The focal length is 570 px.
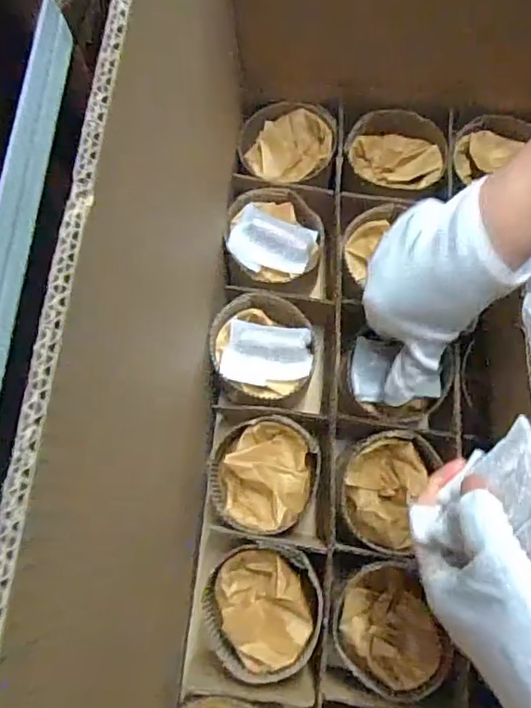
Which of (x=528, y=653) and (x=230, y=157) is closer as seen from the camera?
(x=528, y=653)

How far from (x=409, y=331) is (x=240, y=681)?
26.5 centimetres

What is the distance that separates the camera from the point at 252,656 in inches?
15.74

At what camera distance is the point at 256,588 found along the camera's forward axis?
425 millimetres

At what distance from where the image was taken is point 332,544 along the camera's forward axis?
41.2 cm

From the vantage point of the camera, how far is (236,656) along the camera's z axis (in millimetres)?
400

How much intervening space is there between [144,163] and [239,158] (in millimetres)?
82

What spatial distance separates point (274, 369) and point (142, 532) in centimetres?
19.2

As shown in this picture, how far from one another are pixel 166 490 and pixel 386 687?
23.9 cm

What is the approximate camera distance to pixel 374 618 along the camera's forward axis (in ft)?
1.35

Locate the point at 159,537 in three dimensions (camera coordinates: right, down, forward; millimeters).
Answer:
(-94, 163, 505)

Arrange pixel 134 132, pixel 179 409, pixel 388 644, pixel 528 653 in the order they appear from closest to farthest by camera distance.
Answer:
pixel 528 653
pixel 388 644
pixel 134 132
pixel 179 409

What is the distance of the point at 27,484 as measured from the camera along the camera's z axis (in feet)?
0.54

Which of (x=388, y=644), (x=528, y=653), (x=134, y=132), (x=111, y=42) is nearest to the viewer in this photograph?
(x=111, y=42)

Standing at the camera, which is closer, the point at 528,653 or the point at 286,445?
the point at 528,653

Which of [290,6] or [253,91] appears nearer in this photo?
[290,6]

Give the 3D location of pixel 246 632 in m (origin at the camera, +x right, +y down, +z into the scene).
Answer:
(-0.014, 0.201, 0.409)

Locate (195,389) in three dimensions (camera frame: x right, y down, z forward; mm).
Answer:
(-66, 33, 533)

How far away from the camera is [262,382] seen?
45.2 cm

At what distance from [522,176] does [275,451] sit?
0.26 m

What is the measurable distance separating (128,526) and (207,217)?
28.5cm

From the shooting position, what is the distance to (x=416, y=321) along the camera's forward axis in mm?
362

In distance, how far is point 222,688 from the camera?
38.6 centimetres
